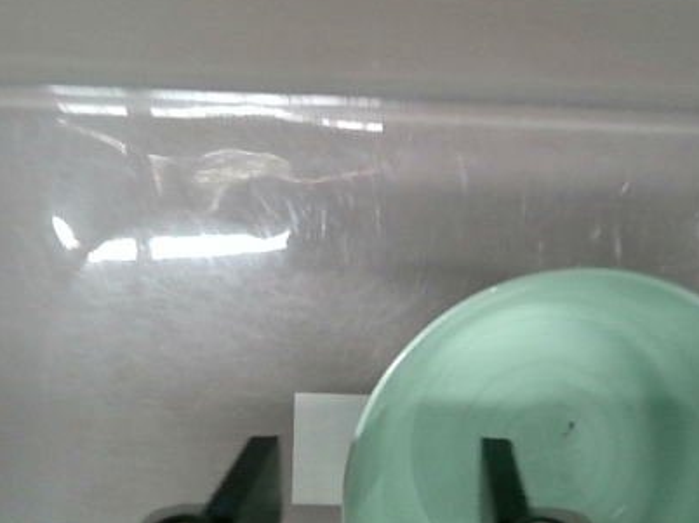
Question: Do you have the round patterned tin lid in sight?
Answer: no

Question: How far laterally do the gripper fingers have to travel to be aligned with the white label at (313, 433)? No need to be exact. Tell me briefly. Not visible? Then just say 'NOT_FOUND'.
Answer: 23 millimeters left, roughly.

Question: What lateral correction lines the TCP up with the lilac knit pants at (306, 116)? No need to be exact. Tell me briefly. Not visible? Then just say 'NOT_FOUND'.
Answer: NOT_FOUND

